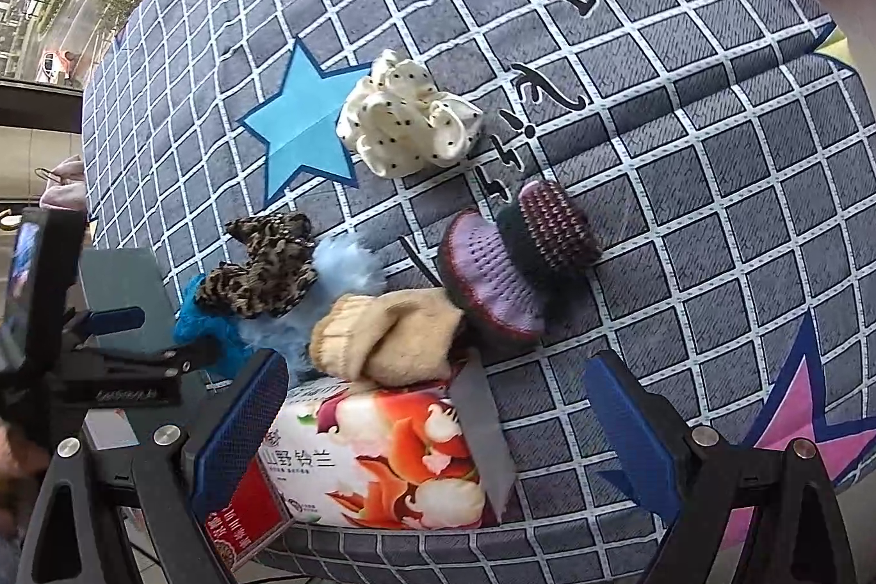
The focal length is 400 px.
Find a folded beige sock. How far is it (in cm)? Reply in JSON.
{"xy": [394, 335], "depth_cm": 17.7}
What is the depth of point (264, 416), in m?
0.094
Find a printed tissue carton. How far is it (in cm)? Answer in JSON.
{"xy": [394, 457], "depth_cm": 17.7}
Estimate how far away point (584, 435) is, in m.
0.204
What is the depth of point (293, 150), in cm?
27.0
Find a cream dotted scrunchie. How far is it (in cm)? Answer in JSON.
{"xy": [413, 111], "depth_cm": 18.7}
